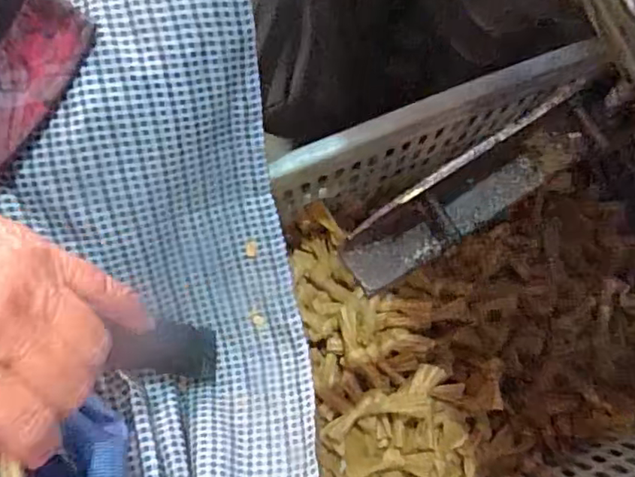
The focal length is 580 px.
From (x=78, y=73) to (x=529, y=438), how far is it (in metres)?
0.527

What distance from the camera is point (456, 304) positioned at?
0.571 metres

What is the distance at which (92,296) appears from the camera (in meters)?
0.255

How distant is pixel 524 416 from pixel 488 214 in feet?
1.323

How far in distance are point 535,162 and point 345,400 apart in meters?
0.300

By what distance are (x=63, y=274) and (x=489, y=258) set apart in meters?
0.501

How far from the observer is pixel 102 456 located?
0.275 meters

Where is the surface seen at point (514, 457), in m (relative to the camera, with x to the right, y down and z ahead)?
(0.201, 0.223, 0.583)

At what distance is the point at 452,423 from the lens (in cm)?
54.5

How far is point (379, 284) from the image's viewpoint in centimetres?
26.7

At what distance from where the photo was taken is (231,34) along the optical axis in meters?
0.336

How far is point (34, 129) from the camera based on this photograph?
324 mm

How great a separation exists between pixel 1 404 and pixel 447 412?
16.89 inches

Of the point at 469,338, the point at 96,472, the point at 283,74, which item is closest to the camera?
the point at 96,472

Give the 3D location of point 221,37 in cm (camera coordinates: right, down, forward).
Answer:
(-5.5, -11.6, 33.4)

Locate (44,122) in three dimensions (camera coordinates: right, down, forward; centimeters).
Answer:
(-15.2, -6.5, 32.4)

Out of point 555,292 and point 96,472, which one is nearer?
point 96,472

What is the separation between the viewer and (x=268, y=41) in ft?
1.240

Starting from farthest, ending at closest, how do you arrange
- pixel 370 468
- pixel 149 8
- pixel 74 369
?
pixel 370 468, pixel 149 8, pixel 74 369

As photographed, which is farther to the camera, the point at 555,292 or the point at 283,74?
the point at 555,292

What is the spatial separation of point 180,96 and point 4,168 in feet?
0.346

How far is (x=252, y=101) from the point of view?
0.363 meters

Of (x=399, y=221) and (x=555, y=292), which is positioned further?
(x=555, y=292)
